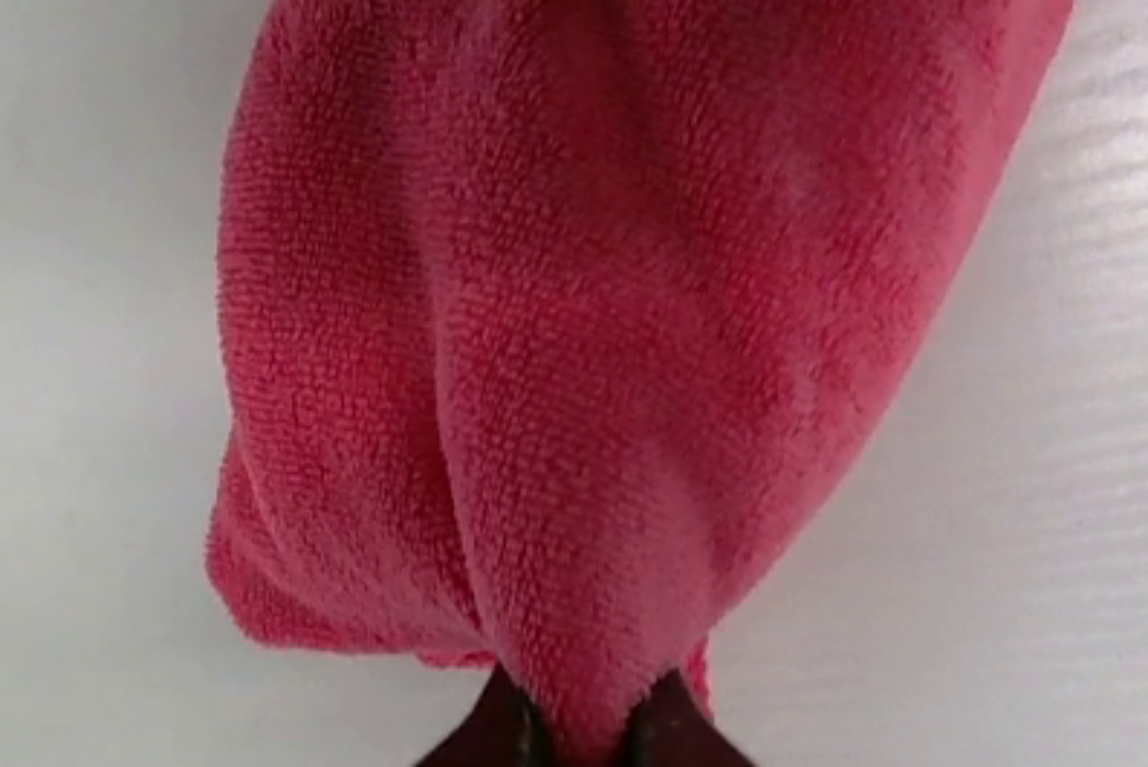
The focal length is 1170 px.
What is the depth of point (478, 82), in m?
0.120
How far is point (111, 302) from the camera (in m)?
0.216
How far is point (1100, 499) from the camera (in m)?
0.179
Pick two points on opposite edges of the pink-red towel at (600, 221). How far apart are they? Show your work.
True span ≈ 8.4 cm
Edge pixels: (248, 66), (912, 359)
Span in the image = √((912 - 248)² + (359 - 66)²) = 726 px
